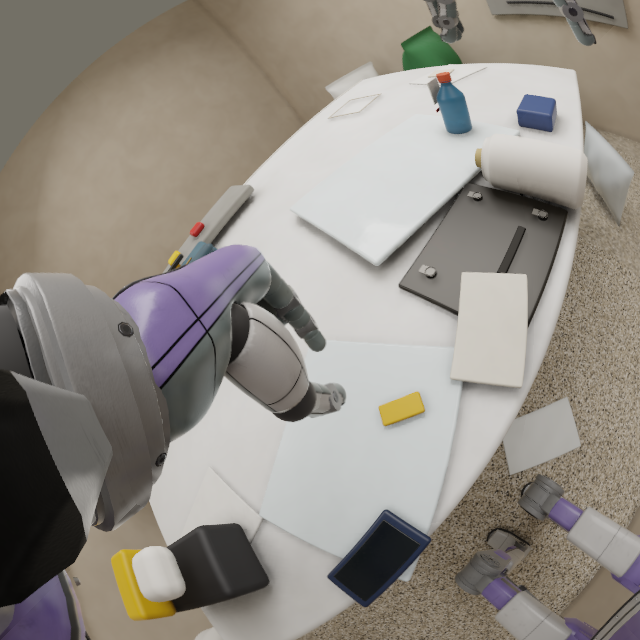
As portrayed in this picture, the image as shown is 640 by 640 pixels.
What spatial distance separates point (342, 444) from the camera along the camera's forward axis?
329mm

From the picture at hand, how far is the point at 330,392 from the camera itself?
142 mm

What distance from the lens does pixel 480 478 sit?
29.38 inches

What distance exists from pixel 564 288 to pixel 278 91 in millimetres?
4087

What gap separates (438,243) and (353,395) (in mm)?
264

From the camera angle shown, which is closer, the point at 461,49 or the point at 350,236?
the point at 350,236

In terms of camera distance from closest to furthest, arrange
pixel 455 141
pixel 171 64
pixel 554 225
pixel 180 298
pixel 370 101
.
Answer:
pixel 180 298
pixel 554 225
pixel 455 141
pixel 370 101
pixel 171 64

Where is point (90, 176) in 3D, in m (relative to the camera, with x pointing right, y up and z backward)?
(-2.450, 1.532, -1.883)

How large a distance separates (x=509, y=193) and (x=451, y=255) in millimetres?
175

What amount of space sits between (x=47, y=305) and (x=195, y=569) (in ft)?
1.409

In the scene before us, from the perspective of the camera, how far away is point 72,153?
5.304 ft

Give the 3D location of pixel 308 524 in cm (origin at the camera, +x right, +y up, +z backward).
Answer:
(-1.5, -27.3, -29.3)

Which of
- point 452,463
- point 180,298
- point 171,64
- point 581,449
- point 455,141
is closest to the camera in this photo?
point 180,298

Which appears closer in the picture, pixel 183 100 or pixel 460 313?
pixel 460 313

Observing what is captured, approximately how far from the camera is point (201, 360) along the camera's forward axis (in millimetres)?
64

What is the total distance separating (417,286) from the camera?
376 millimetres

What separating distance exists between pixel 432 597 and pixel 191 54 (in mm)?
4794

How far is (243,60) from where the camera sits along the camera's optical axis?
2.270 meters

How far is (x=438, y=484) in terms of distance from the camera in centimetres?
24.5

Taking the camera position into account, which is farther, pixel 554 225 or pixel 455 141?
pixel 455 141

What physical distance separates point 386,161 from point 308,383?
60.0 cm

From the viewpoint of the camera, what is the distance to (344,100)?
1.013 meters

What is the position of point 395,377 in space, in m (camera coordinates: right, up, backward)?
(0.097, -0.074, -0.335)
